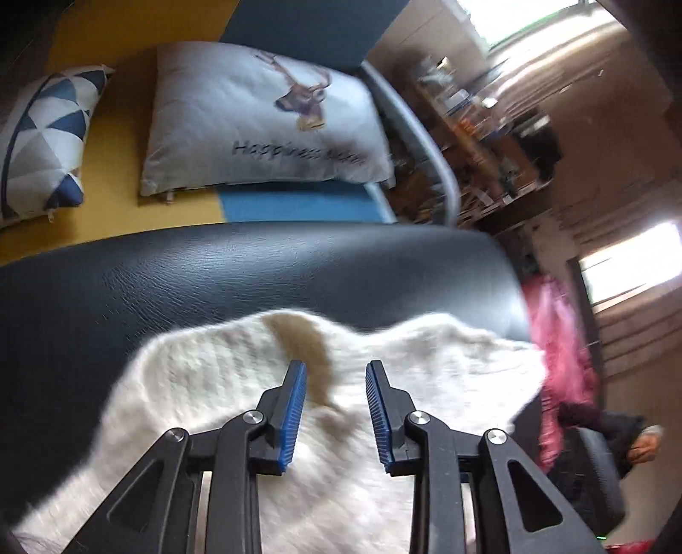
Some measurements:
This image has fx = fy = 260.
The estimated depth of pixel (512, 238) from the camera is 207 cm.
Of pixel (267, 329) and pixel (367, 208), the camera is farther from pixel (367, 208).
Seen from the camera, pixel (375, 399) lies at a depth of 9 cm.
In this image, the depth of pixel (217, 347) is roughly 12 cm.
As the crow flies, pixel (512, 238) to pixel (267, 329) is 267 cm.
